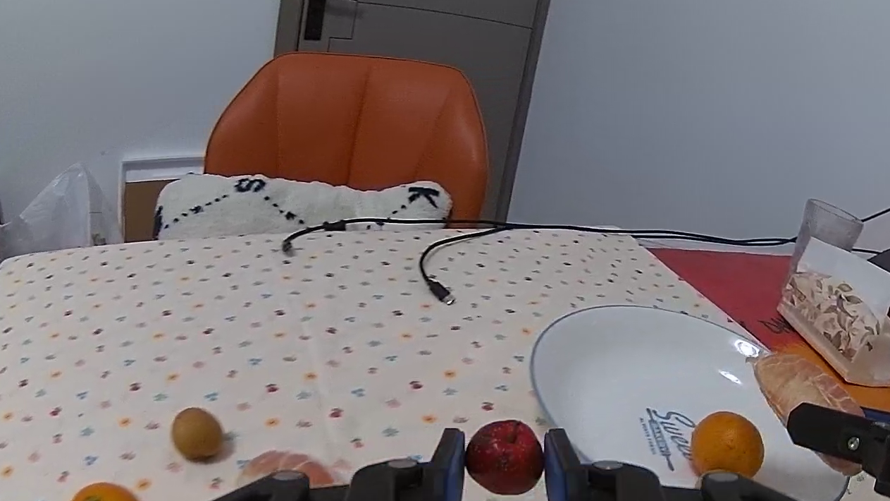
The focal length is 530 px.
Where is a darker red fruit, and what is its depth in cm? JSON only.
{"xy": [503, 455], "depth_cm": 14.1}
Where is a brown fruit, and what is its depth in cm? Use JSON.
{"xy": [197, 436], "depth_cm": 21.9}
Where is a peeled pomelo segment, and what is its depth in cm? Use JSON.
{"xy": [788, 382], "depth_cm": 20.4}
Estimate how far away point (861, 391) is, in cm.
41.8
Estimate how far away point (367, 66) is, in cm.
83.2
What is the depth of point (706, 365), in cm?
36.5
